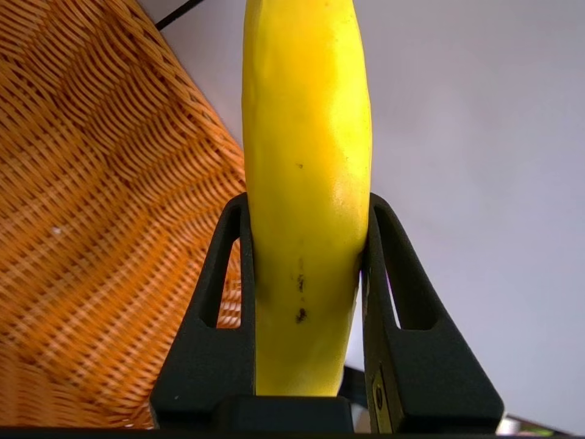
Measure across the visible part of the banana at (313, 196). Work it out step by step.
Actual size ≈ 3.1 cm
Endpoints: (249, 199), (368, 195)
Size in the image = √((368 - 249)² + (199 - 195)²) = 119 px
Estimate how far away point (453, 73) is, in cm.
16.7
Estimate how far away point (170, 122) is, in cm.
22.4
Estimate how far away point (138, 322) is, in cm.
27.2
